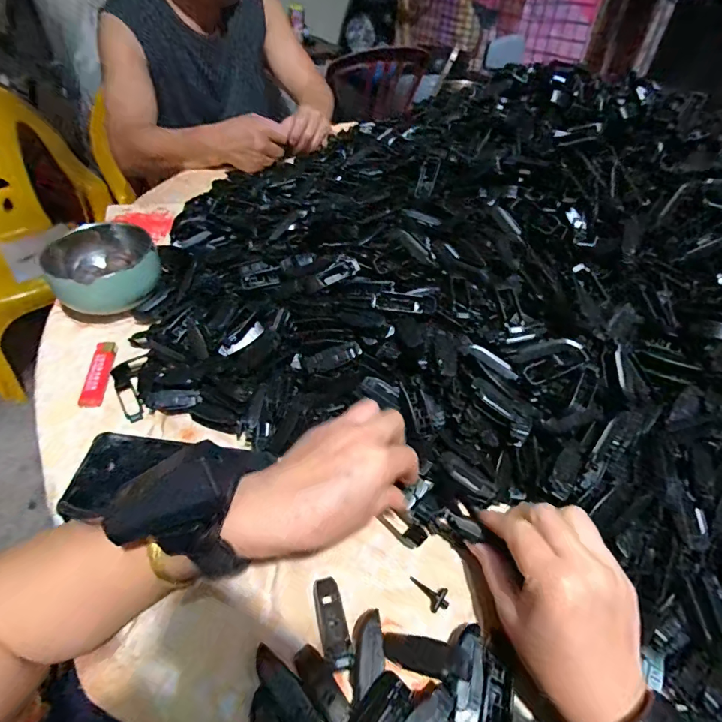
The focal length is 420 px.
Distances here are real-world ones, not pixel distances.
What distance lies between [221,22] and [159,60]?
0.175 metres

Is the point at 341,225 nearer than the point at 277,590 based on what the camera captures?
No

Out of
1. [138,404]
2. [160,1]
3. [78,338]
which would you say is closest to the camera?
[138,404]

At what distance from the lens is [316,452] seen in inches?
10.42

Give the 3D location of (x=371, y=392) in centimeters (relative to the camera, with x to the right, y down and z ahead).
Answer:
(0.6, 2.7, 36.6)

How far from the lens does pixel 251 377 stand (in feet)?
1.262

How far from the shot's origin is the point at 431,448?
35.2cm

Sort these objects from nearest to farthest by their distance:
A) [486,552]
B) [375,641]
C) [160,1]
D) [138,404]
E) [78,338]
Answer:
[375,641] < [486,552] < [138,404] < [78,338] < [160,1]

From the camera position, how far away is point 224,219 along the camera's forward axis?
1.563ft

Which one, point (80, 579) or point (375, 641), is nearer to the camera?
point (80, 579)

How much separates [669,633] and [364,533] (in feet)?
0.680

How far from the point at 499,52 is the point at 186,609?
2297mm

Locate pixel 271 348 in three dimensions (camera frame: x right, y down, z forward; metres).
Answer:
(-0.089, -0.012, 0.396)

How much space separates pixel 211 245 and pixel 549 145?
36.3 cm

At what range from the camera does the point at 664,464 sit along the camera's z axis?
1.134 ft

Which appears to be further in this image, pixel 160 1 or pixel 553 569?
pixel 160 1

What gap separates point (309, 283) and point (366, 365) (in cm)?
10.0

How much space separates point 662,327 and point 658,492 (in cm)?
14.4

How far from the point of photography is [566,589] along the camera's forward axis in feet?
0.796

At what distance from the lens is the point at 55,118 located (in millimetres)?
1969

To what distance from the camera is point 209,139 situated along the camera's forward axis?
28.46 inches

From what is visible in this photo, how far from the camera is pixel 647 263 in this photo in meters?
0.404

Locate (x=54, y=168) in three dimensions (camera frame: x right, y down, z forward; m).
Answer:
(-1.116, -0.697, 1.417)
